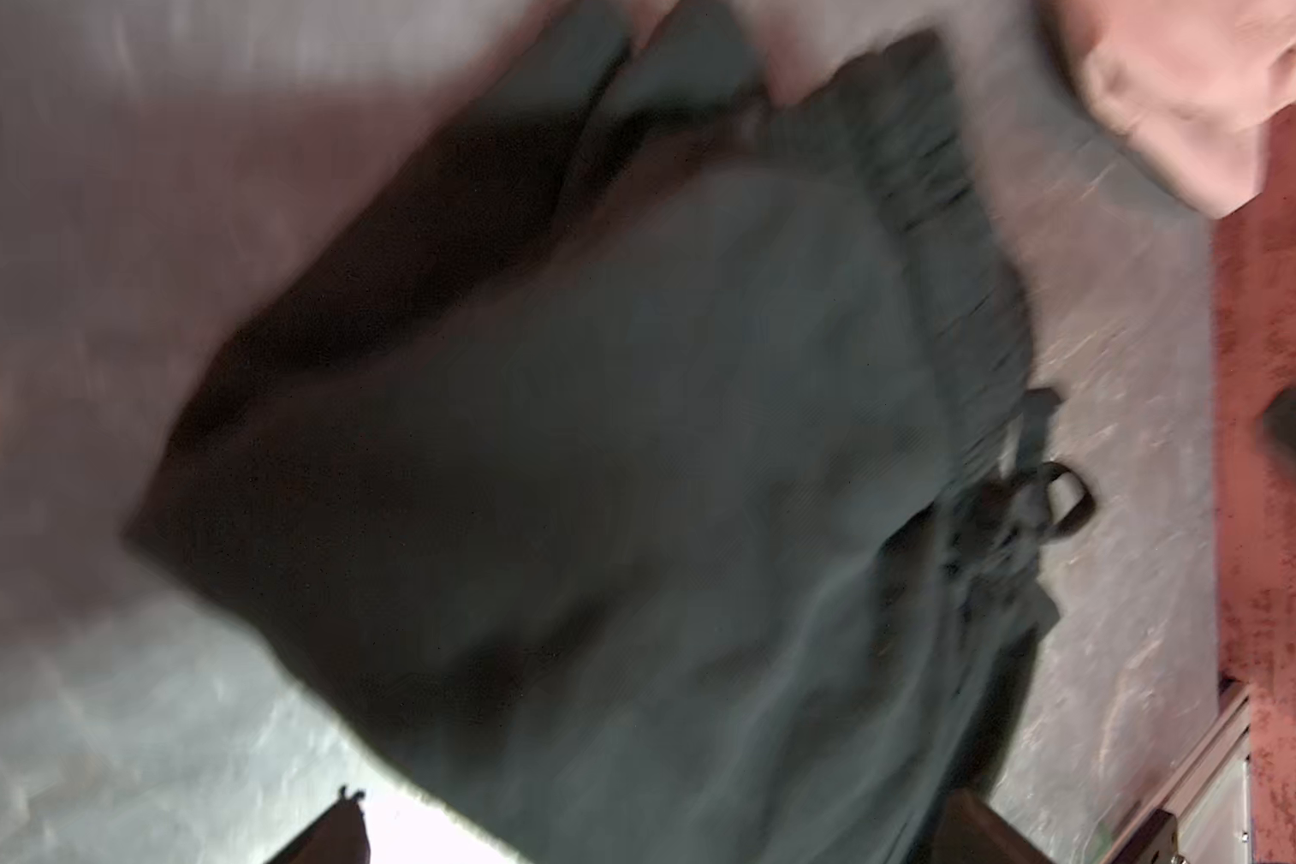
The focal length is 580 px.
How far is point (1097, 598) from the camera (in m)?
0.388
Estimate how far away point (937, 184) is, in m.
0.161
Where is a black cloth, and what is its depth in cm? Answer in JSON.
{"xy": [754, 284], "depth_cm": 13.7}
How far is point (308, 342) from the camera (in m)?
0.142
